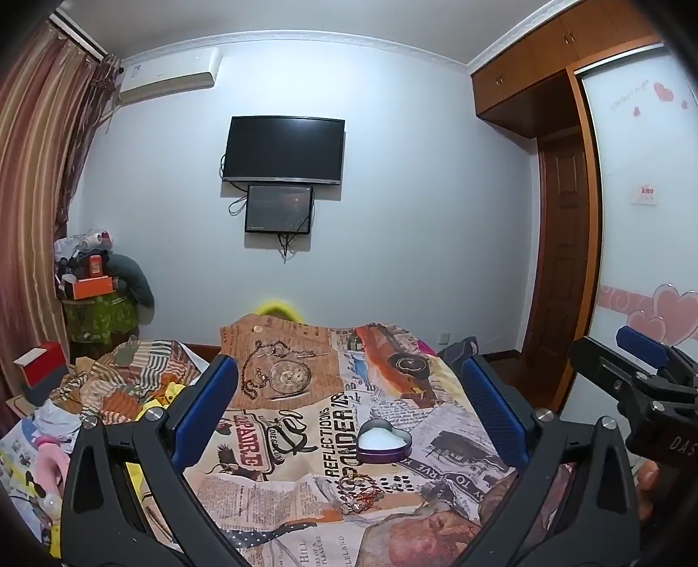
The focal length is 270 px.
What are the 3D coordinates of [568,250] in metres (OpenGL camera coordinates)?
(1.649, 0.229, -1.521)

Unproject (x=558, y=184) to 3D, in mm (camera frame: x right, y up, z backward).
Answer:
(1667, 772, -1558)

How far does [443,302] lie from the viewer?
6.056ft

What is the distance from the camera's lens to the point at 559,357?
1535 mm

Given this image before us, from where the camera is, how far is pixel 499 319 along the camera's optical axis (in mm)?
1983

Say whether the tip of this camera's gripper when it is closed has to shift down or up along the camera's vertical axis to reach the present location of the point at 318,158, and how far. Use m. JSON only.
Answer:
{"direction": "up", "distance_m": 0.763}

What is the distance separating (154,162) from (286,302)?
1.35 metres

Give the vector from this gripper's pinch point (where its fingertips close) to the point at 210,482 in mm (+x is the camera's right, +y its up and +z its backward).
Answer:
(-207, -264, -142)

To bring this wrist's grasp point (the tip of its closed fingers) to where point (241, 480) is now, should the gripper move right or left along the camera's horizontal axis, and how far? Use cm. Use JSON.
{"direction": "left", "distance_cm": 16.2}

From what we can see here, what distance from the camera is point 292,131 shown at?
4.631 ft

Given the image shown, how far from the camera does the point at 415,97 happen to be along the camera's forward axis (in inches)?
61.90

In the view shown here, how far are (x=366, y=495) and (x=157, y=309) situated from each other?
1.77 metres

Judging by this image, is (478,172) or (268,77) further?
(478,172)

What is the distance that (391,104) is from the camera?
1.55 m

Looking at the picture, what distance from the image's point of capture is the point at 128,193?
4.278 feet

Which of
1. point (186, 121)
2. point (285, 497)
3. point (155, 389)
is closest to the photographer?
point (285, 497)

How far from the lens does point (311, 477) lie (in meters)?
0.32

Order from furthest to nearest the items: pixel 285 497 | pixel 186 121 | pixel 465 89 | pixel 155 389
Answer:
pixel 465 89, pixel 186 121, pixel 155 389, pixel 285 497

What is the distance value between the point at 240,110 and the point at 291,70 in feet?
1.52

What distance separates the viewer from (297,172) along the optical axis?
146.0cm

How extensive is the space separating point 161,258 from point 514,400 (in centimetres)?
187.4

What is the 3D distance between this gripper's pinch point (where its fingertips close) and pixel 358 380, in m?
0.64

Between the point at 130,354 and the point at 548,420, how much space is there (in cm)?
133.2

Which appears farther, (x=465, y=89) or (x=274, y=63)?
(x=465, y=89)

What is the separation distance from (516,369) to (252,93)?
2918mm

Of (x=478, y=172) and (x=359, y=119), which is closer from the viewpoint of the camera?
(x=359, y=119)

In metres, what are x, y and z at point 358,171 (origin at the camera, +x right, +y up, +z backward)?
(0.054, 0.686, -1.591)
